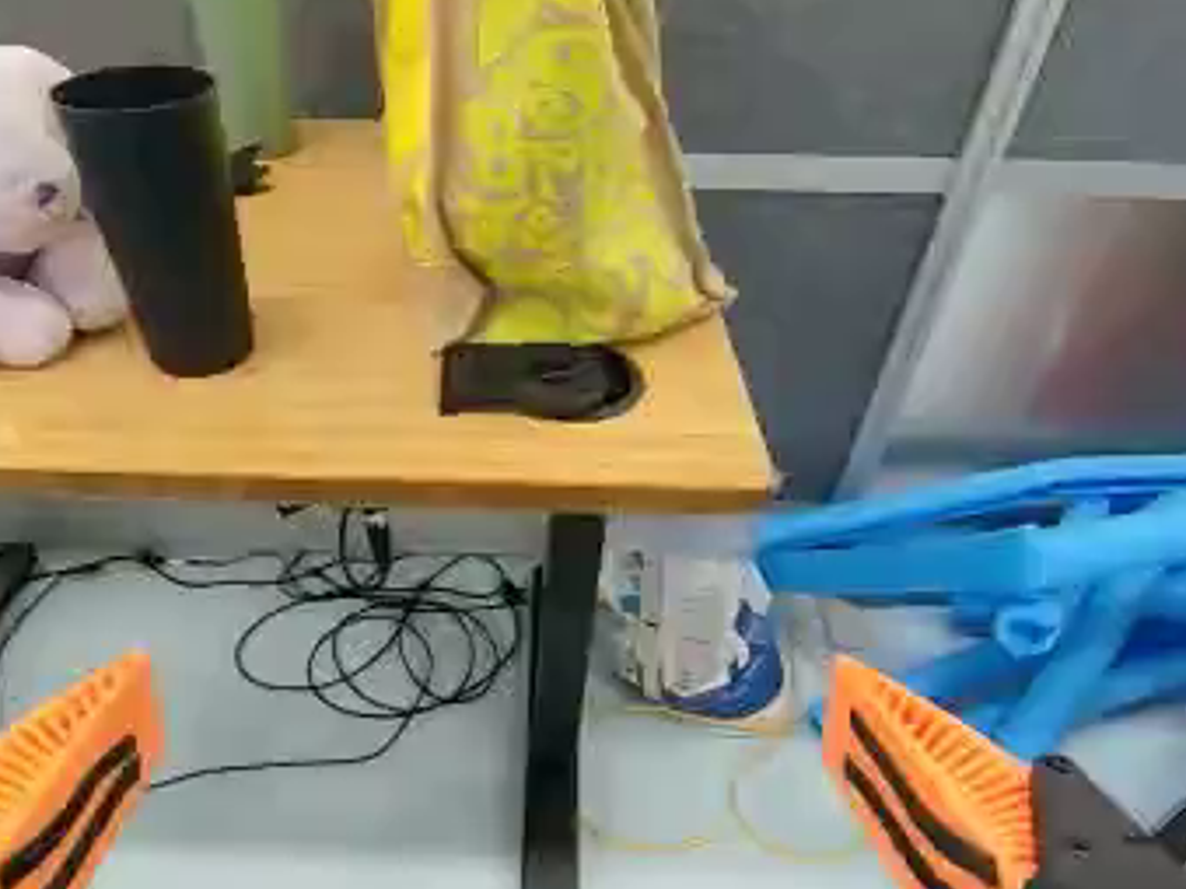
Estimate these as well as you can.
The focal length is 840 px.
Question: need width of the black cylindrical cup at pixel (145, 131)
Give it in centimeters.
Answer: 7.2 cm

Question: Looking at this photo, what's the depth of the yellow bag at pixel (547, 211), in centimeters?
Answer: 48.6 cm

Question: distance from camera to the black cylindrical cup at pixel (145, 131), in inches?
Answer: 16.4 in

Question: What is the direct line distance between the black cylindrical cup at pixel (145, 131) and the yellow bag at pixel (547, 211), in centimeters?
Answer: 21.7 cm

